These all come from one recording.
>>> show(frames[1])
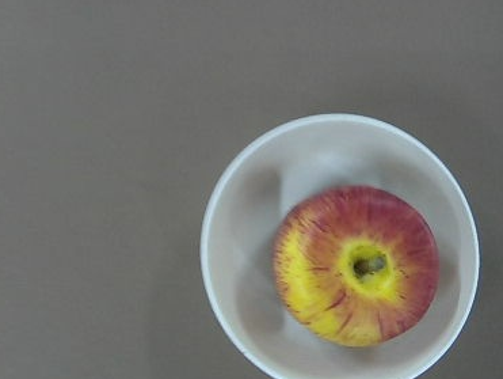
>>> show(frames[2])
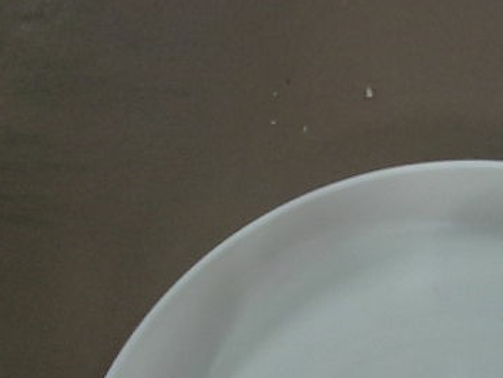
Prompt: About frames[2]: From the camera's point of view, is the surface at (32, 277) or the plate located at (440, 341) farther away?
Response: The surface at (32, 277).

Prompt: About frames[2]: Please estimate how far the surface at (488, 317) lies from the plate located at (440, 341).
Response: 0.013 m.

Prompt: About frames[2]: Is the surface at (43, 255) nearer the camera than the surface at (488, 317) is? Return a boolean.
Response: False

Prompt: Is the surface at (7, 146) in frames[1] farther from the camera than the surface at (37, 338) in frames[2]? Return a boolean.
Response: True

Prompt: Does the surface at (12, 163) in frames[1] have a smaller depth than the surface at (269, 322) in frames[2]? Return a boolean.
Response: False

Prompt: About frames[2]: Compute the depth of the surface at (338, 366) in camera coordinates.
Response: 0.159 m.

